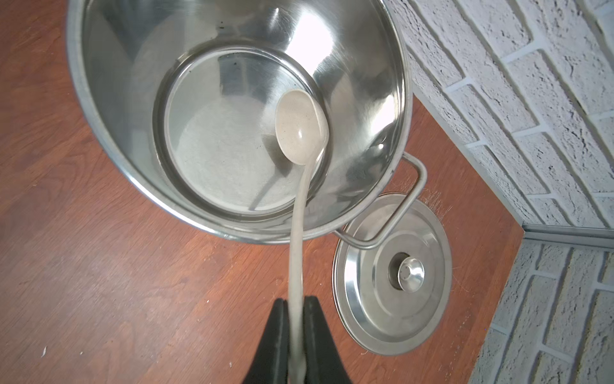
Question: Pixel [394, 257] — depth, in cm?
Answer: Depth: 37.6 cm.

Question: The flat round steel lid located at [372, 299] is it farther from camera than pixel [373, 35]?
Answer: Yep.

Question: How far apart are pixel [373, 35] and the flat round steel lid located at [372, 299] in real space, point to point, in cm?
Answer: About 35.0 cm.

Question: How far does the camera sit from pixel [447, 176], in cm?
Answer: It's 45.0 cm away.

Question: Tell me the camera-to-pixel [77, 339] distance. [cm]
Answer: About 24.9 cm.

